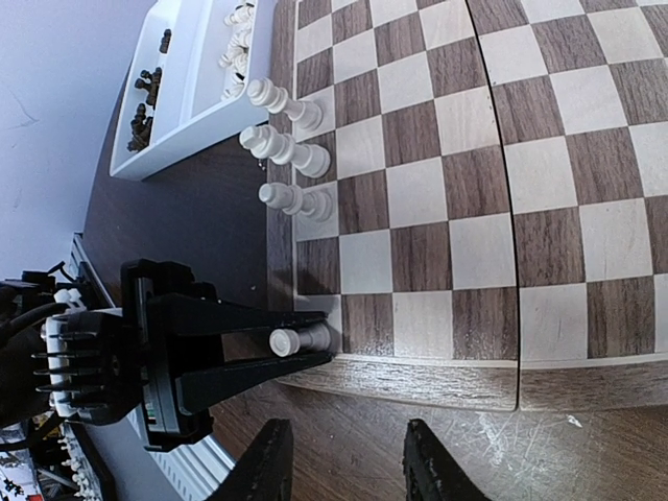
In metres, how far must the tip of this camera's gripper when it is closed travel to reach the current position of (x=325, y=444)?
0.14

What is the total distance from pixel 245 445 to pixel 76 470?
613 mm

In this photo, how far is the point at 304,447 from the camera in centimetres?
21.9

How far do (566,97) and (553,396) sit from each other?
126 mm

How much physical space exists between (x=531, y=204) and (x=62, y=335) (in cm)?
17.5

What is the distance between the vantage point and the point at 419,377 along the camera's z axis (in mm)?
154

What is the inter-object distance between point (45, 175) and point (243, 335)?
1.913ft

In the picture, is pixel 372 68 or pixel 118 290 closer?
pixel 372 68

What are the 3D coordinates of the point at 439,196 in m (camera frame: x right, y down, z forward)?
(0.046, -0.023, 0.155)

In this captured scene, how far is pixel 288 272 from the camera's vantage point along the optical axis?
8.06 inches

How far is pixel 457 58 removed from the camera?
15.2cm

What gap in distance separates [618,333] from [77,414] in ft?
0.63

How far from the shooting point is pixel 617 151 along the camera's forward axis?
4.31 inches

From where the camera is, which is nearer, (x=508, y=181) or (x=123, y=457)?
(x=508, y=181)

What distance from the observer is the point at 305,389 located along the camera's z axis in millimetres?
222

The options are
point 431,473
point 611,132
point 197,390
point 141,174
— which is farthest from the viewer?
point 141,174

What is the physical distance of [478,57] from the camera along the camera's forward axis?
5.75 inches

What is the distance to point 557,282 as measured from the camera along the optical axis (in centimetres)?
12.3

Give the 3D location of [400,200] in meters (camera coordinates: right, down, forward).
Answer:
(0.029, -0.022, 0.167)

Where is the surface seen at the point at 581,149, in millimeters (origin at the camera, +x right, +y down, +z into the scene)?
(100, -40, 119)

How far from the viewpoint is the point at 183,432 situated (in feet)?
0.48

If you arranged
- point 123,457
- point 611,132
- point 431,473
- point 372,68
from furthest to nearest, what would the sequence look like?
point 123,457
point 372,68
point 611,132
point 431,473

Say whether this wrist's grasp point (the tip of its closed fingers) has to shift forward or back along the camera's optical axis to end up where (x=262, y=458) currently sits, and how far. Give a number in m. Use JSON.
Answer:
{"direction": "back", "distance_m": 0.022}

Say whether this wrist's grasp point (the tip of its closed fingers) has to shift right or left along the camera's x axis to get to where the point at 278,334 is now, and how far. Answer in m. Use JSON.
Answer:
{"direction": "left", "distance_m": 0.031}

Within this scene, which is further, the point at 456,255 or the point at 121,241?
the point at 121,241

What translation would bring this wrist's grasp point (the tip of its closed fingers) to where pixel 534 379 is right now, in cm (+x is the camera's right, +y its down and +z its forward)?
(7.9, 0.0, 3.1)

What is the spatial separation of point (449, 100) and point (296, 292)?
131 mm
